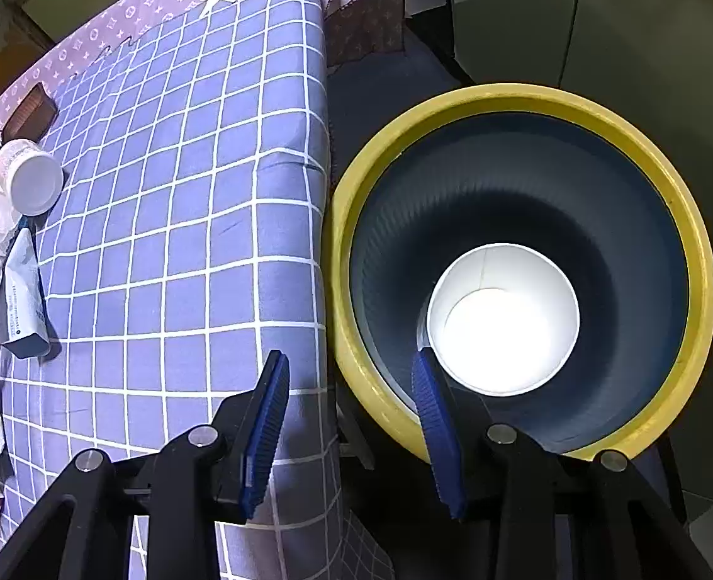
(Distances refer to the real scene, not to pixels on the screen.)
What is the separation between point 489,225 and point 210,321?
0.233 m

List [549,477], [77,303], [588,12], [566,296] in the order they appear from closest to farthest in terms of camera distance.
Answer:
[549,477] < [77,303] < [566,296] < [588,12]

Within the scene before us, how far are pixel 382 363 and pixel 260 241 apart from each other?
0.302 ft

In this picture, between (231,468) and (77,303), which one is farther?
(77,303)

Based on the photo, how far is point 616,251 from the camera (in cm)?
23.2

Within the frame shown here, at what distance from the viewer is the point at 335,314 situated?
0.188m

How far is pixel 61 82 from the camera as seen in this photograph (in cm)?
27.5

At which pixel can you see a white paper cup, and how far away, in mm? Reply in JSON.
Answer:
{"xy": [504, 319], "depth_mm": 314}

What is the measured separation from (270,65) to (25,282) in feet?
0.661

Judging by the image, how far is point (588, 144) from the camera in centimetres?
20.8

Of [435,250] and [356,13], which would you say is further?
[356,13]

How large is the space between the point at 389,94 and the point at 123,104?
95.3cm

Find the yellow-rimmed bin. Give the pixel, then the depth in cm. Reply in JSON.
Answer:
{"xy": [627, 273], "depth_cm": 22.2}

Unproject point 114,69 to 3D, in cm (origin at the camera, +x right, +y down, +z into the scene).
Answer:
(-20.8, -18.6, 24.6)

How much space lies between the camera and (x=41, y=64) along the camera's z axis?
27.5 cm

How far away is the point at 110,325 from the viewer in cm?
17.0

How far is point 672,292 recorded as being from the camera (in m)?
0.176

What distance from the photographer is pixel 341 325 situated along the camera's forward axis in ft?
0.610

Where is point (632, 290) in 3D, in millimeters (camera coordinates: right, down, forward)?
(188, 3, 217)
